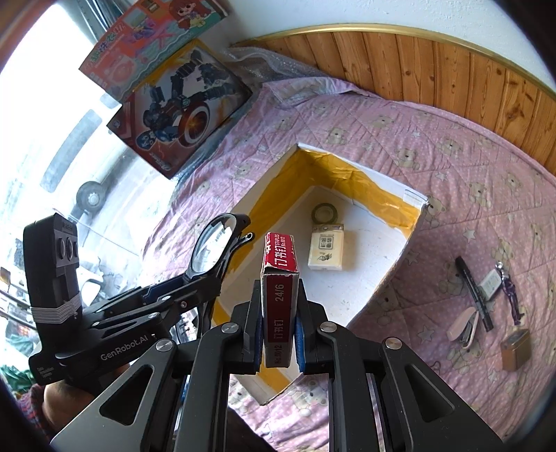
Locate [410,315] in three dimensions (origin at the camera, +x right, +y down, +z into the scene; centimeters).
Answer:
(20.3, 12.8, 25.7)

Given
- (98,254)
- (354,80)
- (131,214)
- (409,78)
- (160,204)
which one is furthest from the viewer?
(98,254)

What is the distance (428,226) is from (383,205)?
0.10 meters

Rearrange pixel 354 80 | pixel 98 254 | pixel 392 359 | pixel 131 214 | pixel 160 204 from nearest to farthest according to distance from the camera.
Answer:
pixel 392 359 < pixel 354 80 < pixel 160 204 < pixel 131 214 < pixel 98 254

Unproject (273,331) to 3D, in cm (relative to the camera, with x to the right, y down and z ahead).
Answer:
(-0.1, 4.7, 9.3)

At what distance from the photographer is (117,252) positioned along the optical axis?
91.08 inches

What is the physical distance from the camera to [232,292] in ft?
1.29

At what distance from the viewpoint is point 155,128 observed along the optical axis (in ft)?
1.92

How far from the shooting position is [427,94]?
0.36 metres

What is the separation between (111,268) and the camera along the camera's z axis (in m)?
2.25

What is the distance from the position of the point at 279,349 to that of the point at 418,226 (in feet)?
0.70

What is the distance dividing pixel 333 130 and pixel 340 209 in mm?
235

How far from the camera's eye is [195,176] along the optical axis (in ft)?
1.96

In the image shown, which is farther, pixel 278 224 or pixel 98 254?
pixel 98 254

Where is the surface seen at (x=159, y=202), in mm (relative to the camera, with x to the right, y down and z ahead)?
(-381, -91, 631)

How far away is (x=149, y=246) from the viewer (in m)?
0.57

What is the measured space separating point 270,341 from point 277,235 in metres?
0.05

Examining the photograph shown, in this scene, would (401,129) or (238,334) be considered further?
(401,129)

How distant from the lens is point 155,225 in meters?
0.60

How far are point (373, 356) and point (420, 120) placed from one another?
562 mm

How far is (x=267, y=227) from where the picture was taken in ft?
1.29

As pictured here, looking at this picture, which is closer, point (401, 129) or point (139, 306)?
point (139, 306)

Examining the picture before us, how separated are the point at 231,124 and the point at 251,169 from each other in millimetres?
242
